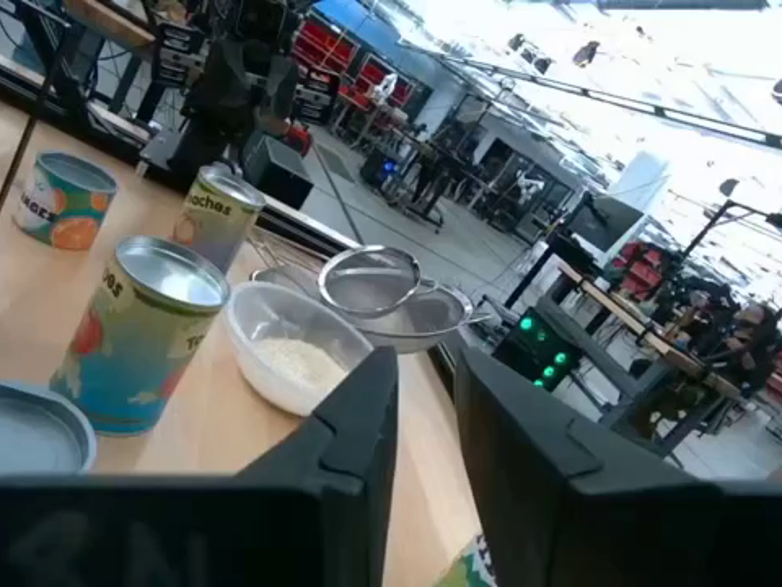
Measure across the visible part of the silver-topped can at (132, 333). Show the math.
Actual size ~ 5.8 cm
Edge pixels: (89, 308), (186, 364)
Size in the image = sqrt((186 - 89)**2 + (364 - 308)**2) = 112 px
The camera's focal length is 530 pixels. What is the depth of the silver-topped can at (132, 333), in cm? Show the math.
Distance = focal length * actual size / size in the image = 530 * 5.8 / 112 = 27.4 cm
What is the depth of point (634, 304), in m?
3.381
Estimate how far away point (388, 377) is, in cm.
9.2
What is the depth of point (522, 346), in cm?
363.2
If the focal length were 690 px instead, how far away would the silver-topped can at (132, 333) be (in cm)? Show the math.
Distance = focal length * actual size / size in the image = 690 * 5.8 / 112 = 35.7 cm
